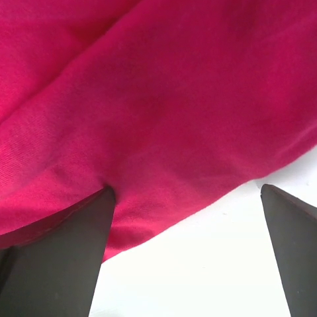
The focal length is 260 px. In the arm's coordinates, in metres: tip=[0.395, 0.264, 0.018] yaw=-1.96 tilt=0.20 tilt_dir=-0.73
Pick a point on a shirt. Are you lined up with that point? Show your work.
Shirt: at (176, 99)
Where the gripper would land: (188, 190)
Offset right in the image ≈ -0.005 m
Offset up in the image ≈ 0.054 m
Image right, in the arm's axes = (cos(yaw), sin(yaw)) = (cos(-1.96), sin(-1.96)) = (-0.379, -0.925)
Image up, in the arm's axes = (-sin(yaw), cos(yaw)) = (0.925, -0.379)
Move = offset right × image right + offset up × image up = -0.005 × (-0.379, -0.925) + 0.054 × (0.925, -0.379) = (0.052, -0.016) m
Goal = tip + move = (0.395, 0.264) + (0.052, -0.016) = (0.447, 0.248) m
Distance to move = √(0.052² + (-0.016)²) = 0.054 m
Lined up (within 0.02 m)? 0.054 ≥ 0.02, so no
